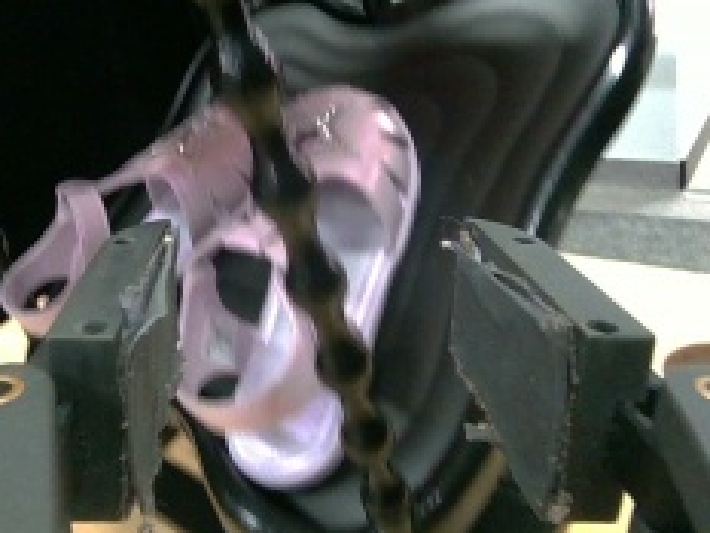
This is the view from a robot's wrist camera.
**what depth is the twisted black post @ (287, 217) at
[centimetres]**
approximately 15.7cm

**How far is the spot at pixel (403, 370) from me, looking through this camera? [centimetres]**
approximately 25.8cm

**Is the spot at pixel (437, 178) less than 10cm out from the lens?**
no

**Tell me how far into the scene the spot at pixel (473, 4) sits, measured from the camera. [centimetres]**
approximately 33.8cm

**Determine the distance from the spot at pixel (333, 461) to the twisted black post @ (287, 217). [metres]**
approximately 0.120m

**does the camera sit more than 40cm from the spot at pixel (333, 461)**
no

